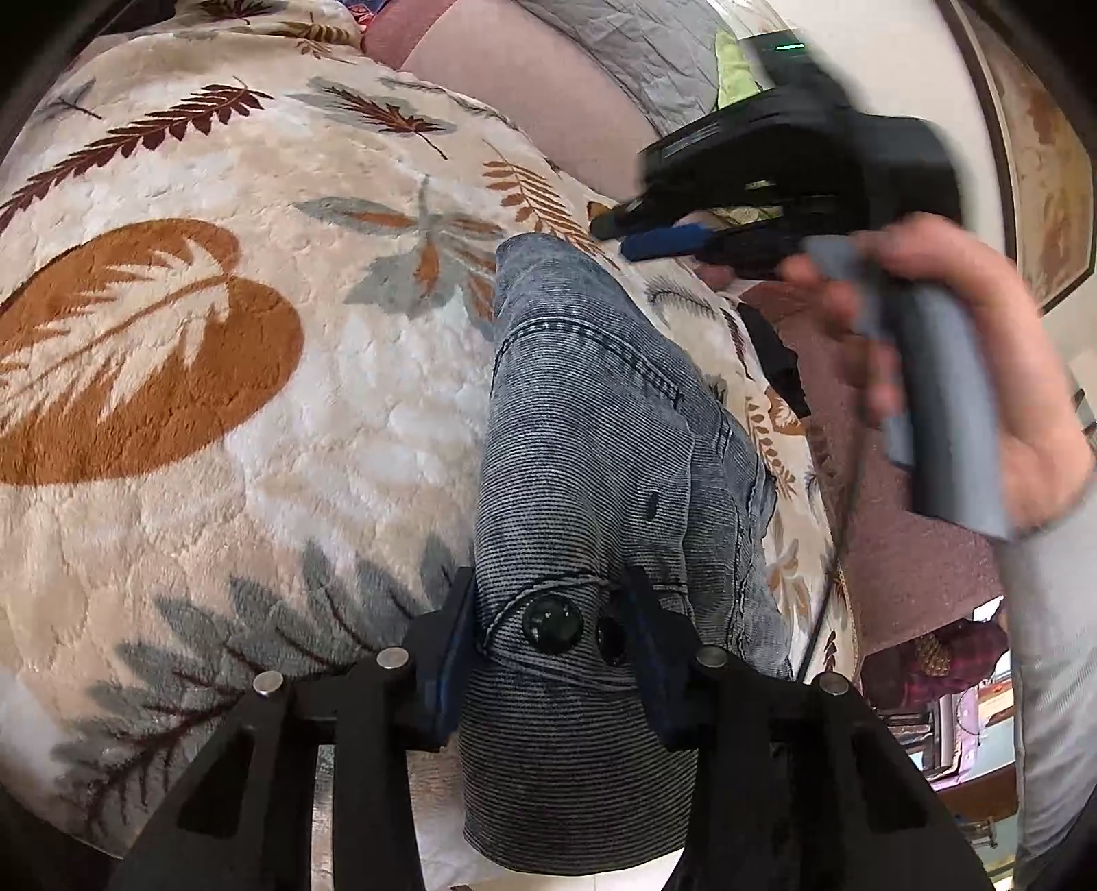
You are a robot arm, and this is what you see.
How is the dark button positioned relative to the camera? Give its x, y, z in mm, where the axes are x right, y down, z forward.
(1, 37, 101)

